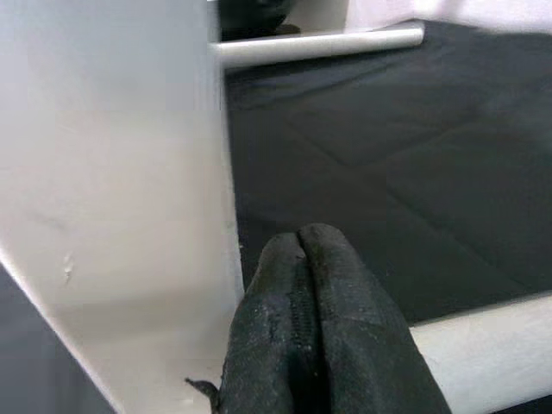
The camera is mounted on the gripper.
[request] the point at (402,335) or the point at (203,337) nearer to camera
A: the point at (203,337)
B: the point at (402,335)
[reply] B
[request] Estimate how far from the lens the point at (183,195) is.
A: 4.7 centimetres
B: 6.8 centimetres
C: 9.8 centimetres
[reply] B
[request] Can you estimate how far the point at (114,246) is from the point at (402,335)?
A: 2.6 centimetres
B: 3.8 centimetres
C: 5.7 centimetres
[reply] C
[request] I'd like to know the distance between the point at (122,213) and the point at (203,337).
A: 16.6 centimetres
B: 4.2 centimetres
C: 10.5 centimetres
D: 6.6 centimetres
[reply] B
[request] does the point at (114,246) exceed 13 centimetres in distance from the camera
A: No
B: Yes
[reply] A
[request] Please give distance of the point at (183,195) from the point at (222,308).
A: 5.8 centimetres
B: 3.3 centimetres
[reply] B
[request] Could you estimate how far the point at (222,308) is from the camera?
A: 8.5 centimetres
B: 4.1 centimetres
C: 2.0 centimetres
D: 0.9 centimetres
[reply] A
[request] Say the depth of the point at (122,213).
A: 6.7 centimetres
B: 3.1 centimetres
C: 2.1 centimetres
D: 4.5 centimetres
[reply] A
